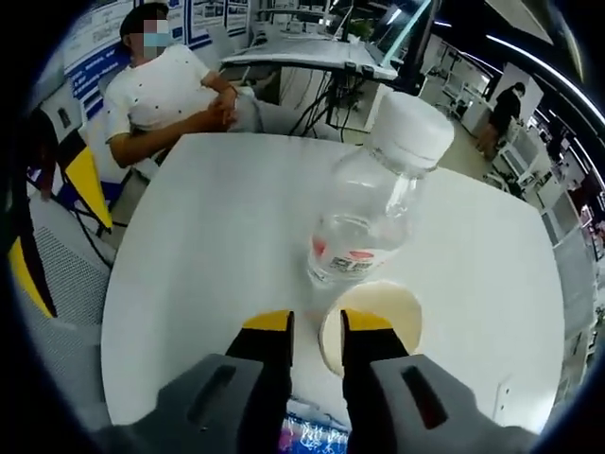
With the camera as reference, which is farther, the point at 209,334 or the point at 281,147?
the point at 281,147

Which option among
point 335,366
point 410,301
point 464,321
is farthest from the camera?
point 464,321

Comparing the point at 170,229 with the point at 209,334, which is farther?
the point at 170,229

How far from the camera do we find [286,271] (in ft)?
0.656

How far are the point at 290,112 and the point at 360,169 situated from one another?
772 mm

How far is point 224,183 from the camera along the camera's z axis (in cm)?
25.1

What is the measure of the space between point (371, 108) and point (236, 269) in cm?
184.4

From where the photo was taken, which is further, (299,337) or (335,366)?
(299,337)

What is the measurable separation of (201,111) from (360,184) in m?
0.671

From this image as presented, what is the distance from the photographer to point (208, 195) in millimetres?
237

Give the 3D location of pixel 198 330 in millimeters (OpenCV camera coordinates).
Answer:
(-112, 107, 151)

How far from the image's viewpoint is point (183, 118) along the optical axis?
50.1 cm

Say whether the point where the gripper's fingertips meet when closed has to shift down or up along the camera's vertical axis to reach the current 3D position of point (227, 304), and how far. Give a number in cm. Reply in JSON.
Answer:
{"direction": "down", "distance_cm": 2.6}

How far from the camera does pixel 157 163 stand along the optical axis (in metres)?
0.451

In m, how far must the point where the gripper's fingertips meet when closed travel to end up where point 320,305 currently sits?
0.064

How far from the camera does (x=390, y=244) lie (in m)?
0.100

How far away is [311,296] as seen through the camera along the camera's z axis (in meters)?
0.190

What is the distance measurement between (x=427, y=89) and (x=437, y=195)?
15.673 feet

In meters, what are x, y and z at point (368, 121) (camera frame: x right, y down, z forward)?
(0.525, -0.926, 1.644)

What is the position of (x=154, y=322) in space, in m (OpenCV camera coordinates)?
(-0.167, 0.107, 0.142)

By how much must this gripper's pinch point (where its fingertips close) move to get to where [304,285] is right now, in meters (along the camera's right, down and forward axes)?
(-0.018, 0.009, 0.068)

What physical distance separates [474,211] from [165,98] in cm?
94.1

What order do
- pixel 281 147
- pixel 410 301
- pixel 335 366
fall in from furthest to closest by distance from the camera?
pixel 281 147
pixel 410 301
pixel 335 366

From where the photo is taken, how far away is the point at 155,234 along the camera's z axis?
0.196 metres

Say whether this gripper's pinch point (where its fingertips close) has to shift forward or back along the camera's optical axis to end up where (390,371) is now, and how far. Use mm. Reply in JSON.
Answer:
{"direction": "back", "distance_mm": 79}

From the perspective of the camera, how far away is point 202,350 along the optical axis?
0.141 m

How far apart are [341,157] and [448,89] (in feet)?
15.142
